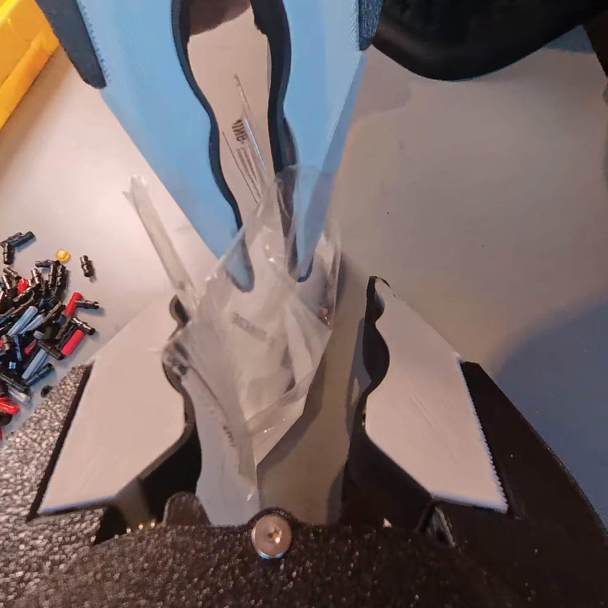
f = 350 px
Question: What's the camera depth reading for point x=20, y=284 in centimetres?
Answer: 21.5 cm

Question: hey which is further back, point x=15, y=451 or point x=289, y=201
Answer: Point x=289, y=201

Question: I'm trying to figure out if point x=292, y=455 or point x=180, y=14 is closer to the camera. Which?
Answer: Point x=180, y=14

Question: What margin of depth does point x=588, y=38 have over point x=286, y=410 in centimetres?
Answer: 10.3 cm

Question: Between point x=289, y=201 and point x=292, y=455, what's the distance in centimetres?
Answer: 11.2 cm

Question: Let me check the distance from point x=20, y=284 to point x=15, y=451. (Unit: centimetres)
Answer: 20.3 cm

